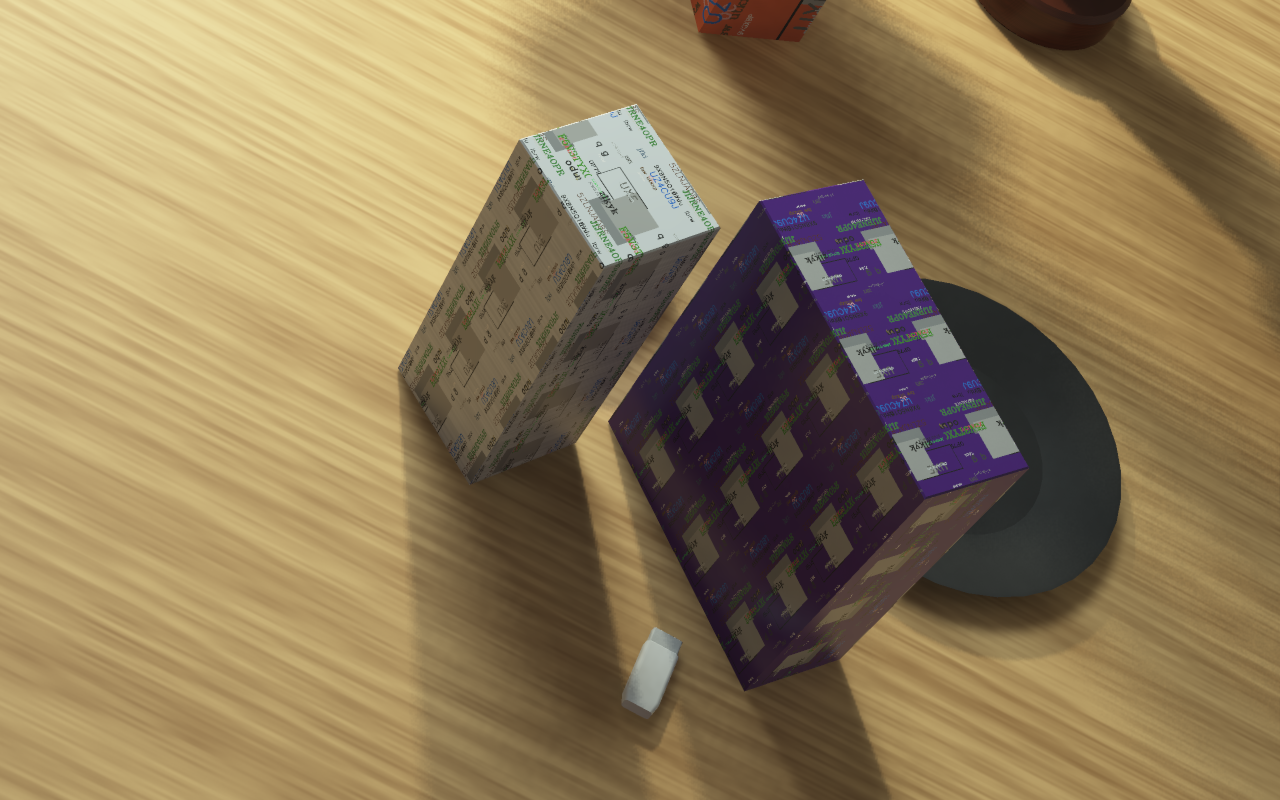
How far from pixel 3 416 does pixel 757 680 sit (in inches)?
15.83

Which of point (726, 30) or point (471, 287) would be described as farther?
point (726, 30)

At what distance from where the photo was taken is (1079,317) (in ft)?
4.81

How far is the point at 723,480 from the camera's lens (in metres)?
1.21

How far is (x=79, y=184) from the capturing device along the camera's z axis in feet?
4.09

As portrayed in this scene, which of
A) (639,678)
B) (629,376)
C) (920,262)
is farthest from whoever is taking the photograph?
(920,262)

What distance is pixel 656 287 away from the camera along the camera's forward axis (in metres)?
1.14

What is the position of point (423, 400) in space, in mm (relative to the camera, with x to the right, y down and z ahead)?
(-114, 0, 1249)

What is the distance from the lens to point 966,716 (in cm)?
127.7

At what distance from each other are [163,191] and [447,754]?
0.34m

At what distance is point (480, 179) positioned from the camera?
4.428 feet

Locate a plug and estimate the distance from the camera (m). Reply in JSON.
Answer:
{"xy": [651, 673], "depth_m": 1.208}

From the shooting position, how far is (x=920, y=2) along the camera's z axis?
156.6cm

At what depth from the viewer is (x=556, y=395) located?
1.19m

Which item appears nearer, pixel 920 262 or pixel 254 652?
pixel 254 652

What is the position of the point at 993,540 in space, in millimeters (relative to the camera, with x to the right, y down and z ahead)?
(200, 79, 1340)

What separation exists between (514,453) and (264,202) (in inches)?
7.88

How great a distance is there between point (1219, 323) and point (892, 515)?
498mm
